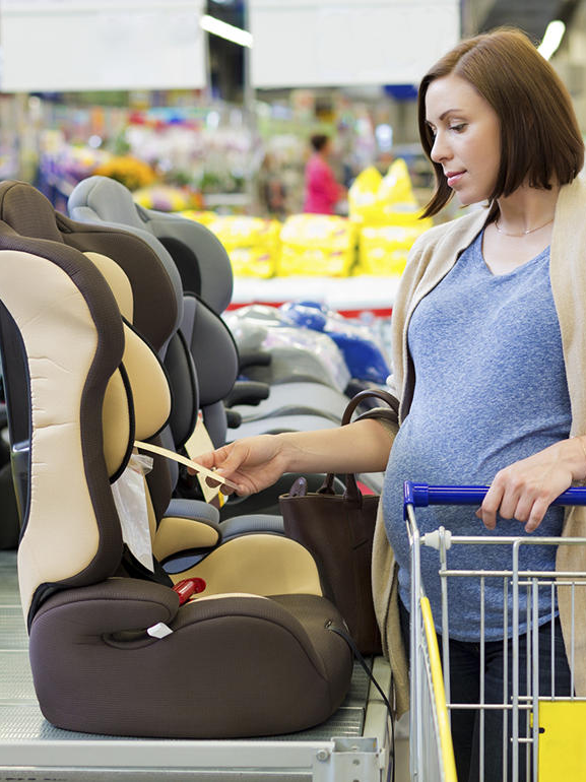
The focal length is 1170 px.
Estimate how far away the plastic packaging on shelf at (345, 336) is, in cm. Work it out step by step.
Edges: (295, 302), (385, 385)
Actual size ~ 42.3 cm
Apparent size = sqrt((385 - 295)**2 + (385 - 302)**2) = 122 px
Distance = focal length * actual size / apparent size = 1170 * 42.3 / 122 = 405.7 cm
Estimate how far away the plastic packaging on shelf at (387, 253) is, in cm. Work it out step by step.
Edges: (361, 227), (428, 227)
Actual size ~ 31.9 cm
Apparent size = 428 - 361 = 67 px
Distance = focal length * actual size / apparent size = 1170 * 31.9 / 67 = 557.1 cm
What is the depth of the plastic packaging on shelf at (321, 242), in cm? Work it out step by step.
Edges: (279, 245), (356, 245)
Actual size ~ 36.2 cm
Apparent size = 356 - 279 = 77 px
Distance = focal length * actual size / apparent size = 1170 * 36.2 / 77 = 550.1 cm
